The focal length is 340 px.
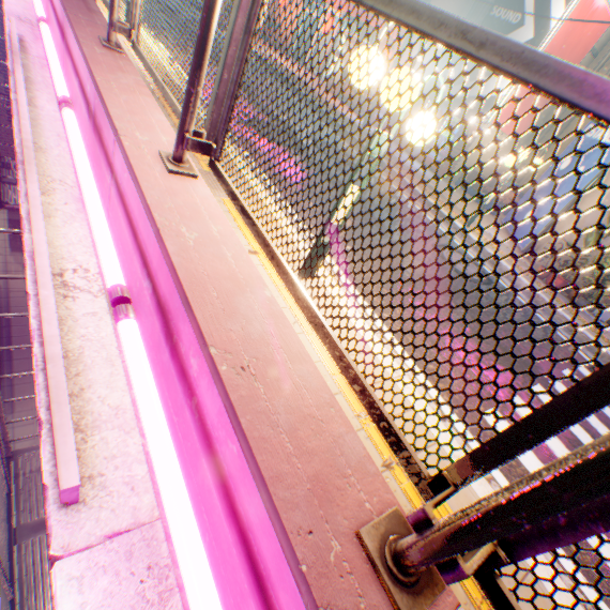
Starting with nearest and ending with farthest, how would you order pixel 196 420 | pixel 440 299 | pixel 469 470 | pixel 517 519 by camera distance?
pixel 517 519
pixel 469 470
pixel 196 420
pixel 440 299

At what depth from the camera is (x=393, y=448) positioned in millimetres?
1264

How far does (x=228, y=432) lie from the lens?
3.99ft

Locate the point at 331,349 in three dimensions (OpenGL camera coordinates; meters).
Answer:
(0.12, -0.20, -1.51)

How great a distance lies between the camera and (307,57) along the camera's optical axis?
69.1ft

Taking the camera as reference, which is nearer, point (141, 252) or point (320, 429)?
point (320, 429)

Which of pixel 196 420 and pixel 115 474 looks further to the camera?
pixel 115 474

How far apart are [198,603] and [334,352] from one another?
0.95m

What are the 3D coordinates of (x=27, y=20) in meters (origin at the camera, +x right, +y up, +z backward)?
(-4.34, 4.43, -5.55)

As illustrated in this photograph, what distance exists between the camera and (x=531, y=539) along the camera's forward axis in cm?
91

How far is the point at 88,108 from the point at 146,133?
1.09 metres

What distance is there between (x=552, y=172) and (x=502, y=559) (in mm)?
1069

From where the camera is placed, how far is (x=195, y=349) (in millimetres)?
1427

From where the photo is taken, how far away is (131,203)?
84.0 inches

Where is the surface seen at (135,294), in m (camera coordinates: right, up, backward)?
(-1.08, 0.06, -2.18)

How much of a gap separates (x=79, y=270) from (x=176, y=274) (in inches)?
48.2

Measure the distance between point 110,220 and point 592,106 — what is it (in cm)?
284

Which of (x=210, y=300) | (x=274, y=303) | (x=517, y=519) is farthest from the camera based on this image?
(x=274, y=303)

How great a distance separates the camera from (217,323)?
1.49 meters

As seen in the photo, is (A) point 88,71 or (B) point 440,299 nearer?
(A) point 88,71

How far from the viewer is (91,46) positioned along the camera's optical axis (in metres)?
3.48

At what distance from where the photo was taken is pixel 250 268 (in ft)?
6.24

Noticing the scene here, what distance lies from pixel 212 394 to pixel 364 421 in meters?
1.82
